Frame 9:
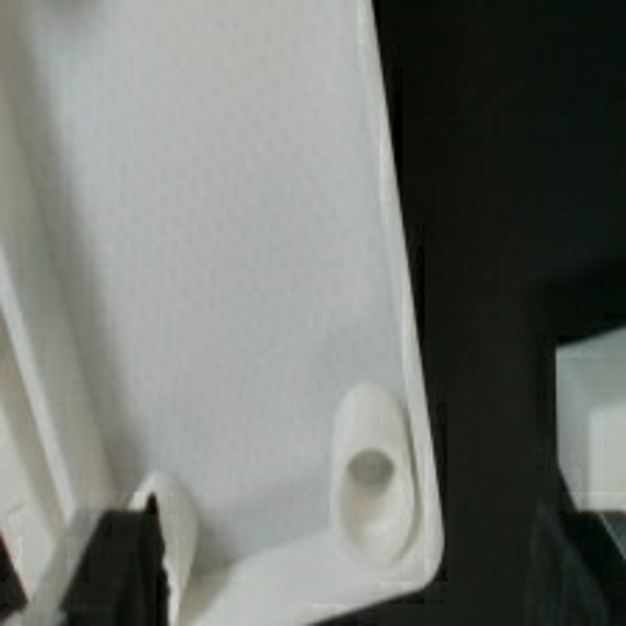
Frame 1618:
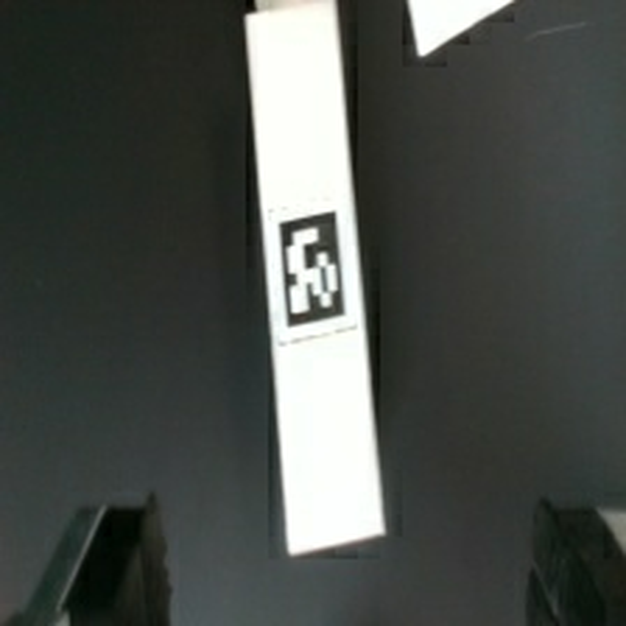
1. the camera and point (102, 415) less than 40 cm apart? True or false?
true
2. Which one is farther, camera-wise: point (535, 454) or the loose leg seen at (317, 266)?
point (535, 454)
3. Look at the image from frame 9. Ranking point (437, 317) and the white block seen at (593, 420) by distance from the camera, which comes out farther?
point (437, 317)
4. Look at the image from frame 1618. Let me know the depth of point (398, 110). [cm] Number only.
17.8
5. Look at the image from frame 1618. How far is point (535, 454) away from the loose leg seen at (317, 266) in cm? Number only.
9.8
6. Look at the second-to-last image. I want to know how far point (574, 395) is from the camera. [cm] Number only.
17.2
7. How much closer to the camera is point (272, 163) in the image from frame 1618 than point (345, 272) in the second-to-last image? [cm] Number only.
3.7
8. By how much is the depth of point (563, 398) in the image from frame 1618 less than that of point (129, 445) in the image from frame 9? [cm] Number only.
3.1
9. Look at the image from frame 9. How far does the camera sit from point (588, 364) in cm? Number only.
17.6
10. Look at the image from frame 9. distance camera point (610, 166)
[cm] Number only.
17.3
